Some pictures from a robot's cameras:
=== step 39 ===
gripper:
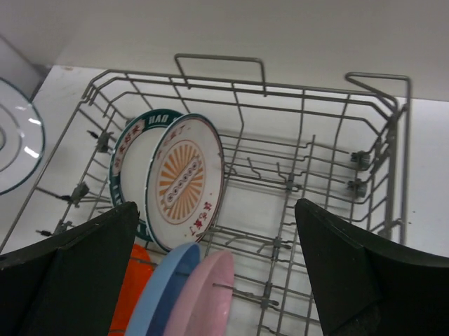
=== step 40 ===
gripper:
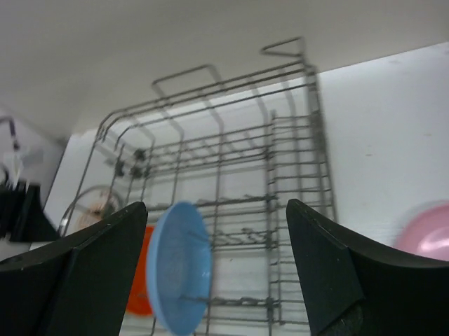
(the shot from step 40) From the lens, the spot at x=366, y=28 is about 54.4 cm away.
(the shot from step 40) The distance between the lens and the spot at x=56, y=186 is 84.4 cm.
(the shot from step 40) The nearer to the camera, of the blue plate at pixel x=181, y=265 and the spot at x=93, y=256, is the spot at x=93, y=256.
